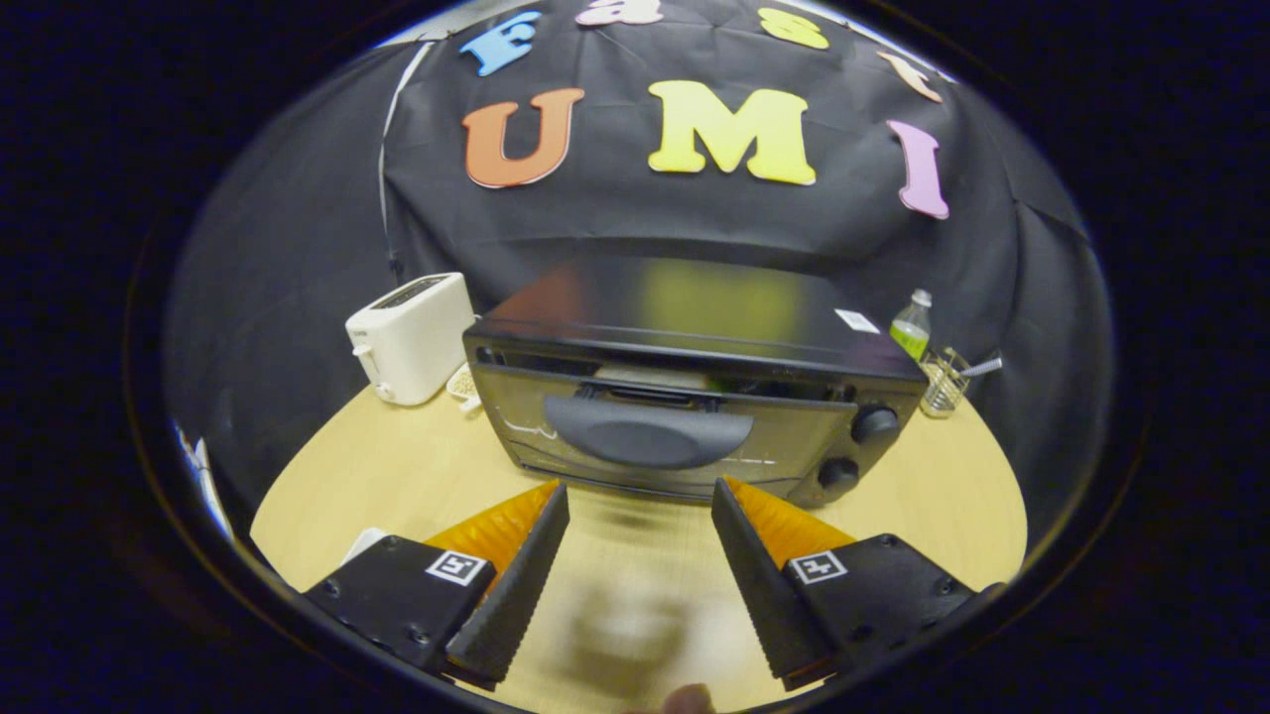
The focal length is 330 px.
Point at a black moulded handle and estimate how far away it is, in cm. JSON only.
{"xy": [655, 437], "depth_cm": 17.9}
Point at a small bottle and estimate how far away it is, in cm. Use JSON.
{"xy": [910, 325], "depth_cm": 33.1}
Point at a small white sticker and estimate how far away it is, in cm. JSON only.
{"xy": [853, 318], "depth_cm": 23.6}
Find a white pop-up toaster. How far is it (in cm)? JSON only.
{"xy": [408, 328], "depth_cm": 34.8}
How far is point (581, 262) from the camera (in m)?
0.357
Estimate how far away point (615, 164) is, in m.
0.556
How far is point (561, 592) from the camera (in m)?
0.204
